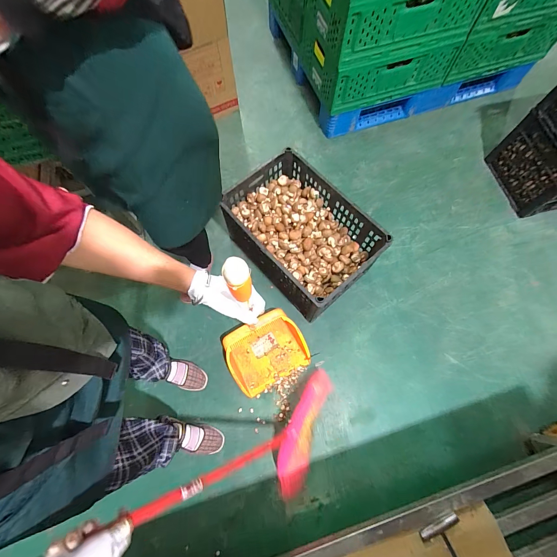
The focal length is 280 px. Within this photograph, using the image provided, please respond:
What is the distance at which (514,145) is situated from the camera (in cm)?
123.4

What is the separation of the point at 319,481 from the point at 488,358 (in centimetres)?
80.6

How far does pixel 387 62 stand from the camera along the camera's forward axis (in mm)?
1102

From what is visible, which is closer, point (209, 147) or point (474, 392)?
point (209, 147)

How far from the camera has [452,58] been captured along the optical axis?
47.35 inches

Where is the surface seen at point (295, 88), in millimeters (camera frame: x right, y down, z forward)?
(97, -1059, 1563)

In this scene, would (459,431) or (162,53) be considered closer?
(162,53)

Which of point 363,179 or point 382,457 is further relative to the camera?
point 363,179

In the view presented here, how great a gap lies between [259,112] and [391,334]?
1270 millimetres

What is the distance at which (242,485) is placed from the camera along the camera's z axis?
37.96 inches

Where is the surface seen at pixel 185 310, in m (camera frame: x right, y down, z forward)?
(-0.390, 0.135, 1.180)

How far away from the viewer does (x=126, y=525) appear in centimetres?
44.7

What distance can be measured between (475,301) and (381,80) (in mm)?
1008

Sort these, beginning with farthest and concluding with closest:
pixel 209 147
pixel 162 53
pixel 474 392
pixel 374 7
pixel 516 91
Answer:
1. pixel 516 91
2. pixel 474 392
3. pixel 374 7
4. pixel 209 147
5. pixel 162 53

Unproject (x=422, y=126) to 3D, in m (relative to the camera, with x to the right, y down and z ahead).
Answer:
(0.728, -0.766, 1.412)

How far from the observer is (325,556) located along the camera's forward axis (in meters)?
0.764

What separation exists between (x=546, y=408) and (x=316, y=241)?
1.079m

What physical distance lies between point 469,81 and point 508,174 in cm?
52.5

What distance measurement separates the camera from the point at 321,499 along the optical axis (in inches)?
37.36

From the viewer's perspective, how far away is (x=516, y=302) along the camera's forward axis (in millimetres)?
1182

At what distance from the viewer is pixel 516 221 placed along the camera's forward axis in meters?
1.263

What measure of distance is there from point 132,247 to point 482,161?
1687 mm

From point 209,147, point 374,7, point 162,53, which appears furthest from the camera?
point 374,7
